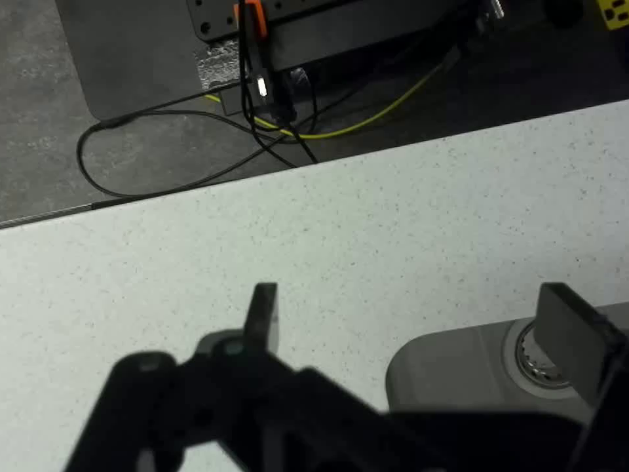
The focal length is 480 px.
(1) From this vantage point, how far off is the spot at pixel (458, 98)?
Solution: 114.3 centimeters
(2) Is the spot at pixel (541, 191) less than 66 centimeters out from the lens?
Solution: yep
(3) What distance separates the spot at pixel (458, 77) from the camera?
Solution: 113.5 centimeters
